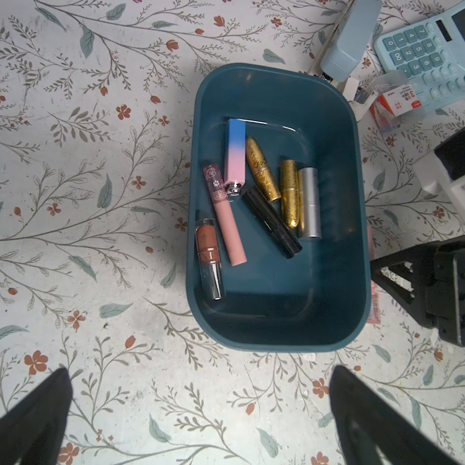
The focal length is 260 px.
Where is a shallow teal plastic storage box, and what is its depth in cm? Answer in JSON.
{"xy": [295, 305], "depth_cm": 28.0}
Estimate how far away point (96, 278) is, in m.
0.255
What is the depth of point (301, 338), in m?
0.228
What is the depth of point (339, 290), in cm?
25.8
